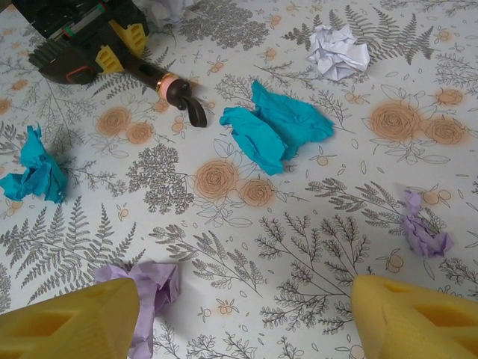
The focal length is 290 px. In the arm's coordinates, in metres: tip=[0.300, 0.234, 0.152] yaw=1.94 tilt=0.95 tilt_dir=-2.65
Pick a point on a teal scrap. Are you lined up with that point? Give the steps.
Teal scrap: at (273, 127)
Where the gripper would land if it went straight down: (276, 317)
Error right in the picture ≈ 0.010 m
Error up in the picture ≈ 0.157 m
Picture right, in the arm's axes = (cos(yaw), sin(yaw)) = (cos(1.94), sin(1.94)) = (-0.361, 0.933)
Picture up, in the arm's axes = (-sin(yaw), cos(yaw)) = (-0.933, -0.361)
Move = error right · picture right + error up · picture up = 0.010 · (-0.361, 0.933) + 0.157 · (-0.933, -0.361) = (-0.150, -0.047) m
Target = tip + move = (0.300, 0.234) + (-0.150, -0.047) = (0.150, 0.187) m
Distance to move = √((-0.150)² + (-0.047)²) = 0.157 m
Lined up (within 0.02 m)? 0.157 ≥ 0.02, so no
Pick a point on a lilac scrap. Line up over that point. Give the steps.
Lilac scrap: at (153, 288)
Where the gripper would land if it went straight down: (276, 317)
Error right in the picture ≈ -0.086 m
Error up in the picture ≈ 0.021 m
Picture right, in the arm's axes = (cos(yaw), sin(yaw)) = (cos(1.94), sin(1.94)) = (-0.361, 0.933)
Picture up, in the arm's axes = (-sin(yaw), cos(yaw)) = (-0.933, -0.361)
Move = error right · picture right + error up · picture up = -0.086 · (-0.361, 0.933) + 0.021 · (-0.933, -0.361) = (0.011, -0.088) m
Target = tip + move = (0.300, 0.234) + (0.011, -0.088) = (0.311, 0.146) m
Distance to move = √(0.011² + (-0.088)²) = 0.089 m
Already lined up (within 0.02 m)? 0.089 ≥ 0.02, so no
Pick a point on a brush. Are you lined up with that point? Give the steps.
Brush: at (149, 73)
Where the gripper would land if it went straight down: (276, 317)
Error right in the picture ≈ -0.117 m
Error up in the picture ≈ 0.240 m
Picture right, in the arm's axes = (cos(yaw), sin(yaw)) = (cos(1.94), sin(1.94)) = (-0.361, 0.933)
Picture up, in the arm's axes = (-sin(yaw), cos(yaw)) = (-0.933, -0.361)
Move = error right · picture right + error up · picture up = -0.117 · (-0.361, 0.933) + 0.240 · (-0.933, -0.361) = (-0.182, -0.196) m
Target = tip + move = (0.300, 0.234) + (-0.182, -0.196) = (0.118, 0.038) m
Distance to move = √((-0.182)² + (-0.196)²) = 0.267 m
Lined up (within 0.02 m)? 0.267 ≥ 0.02, so no
